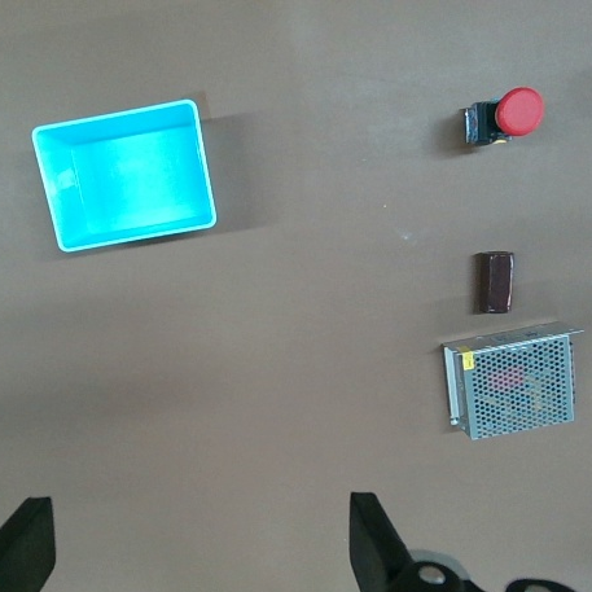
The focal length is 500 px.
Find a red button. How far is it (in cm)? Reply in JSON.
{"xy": [511, 118], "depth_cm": 41.7}
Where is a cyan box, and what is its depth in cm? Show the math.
Pixel: (52, 196)
Endpoints: (45, 191), (206, 162)
Size in the image = √((206 − 45)² + (191 − 162)²) = 164 px
Actual size ≈ 15.6 cm
Depth = focal length × actual size ÷ size in the image = 500 × 15.6 ÷ 164 = 47.6 cm
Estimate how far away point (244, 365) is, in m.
0.54
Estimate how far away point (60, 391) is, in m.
0.55
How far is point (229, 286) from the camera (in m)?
0.53
